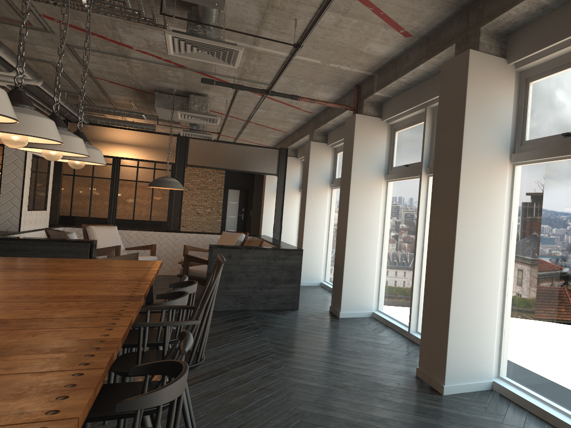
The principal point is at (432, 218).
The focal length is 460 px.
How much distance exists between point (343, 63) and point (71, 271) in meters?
3.44

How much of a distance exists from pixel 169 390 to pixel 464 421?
209 cm

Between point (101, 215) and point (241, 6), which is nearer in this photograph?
point (241, 6)

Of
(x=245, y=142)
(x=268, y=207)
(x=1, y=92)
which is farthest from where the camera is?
(x=268, y=207)

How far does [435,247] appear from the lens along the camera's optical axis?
385 cm

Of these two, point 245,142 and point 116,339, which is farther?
point 245,142

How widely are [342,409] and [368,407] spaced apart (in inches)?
7.2

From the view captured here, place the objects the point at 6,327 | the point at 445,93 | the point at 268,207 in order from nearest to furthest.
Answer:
the point at 6,327 → the point at 445,93 → the point at 268,207

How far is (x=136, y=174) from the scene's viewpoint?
9.89 metres

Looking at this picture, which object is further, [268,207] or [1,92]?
[268,207]

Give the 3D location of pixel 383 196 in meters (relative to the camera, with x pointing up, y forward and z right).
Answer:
(0.30, 6.31, -0.67)

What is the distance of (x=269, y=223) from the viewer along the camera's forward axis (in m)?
13.6

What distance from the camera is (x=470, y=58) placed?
141 inches

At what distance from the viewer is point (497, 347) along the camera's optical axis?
382 centimetres

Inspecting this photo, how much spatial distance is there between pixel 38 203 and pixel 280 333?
444 cm

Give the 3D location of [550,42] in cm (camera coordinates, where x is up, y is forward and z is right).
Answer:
(126, 332, 84)

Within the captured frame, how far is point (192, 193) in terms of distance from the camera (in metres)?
13.7

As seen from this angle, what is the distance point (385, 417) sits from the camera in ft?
10.1

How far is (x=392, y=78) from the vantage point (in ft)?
17.3

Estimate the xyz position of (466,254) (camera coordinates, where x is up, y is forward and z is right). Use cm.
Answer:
(-28, 362, 26)

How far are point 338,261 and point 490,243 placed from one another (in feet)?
10.2

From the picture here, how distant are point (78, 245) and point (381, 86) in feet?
12.7

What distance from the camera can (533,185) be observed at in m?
3.64
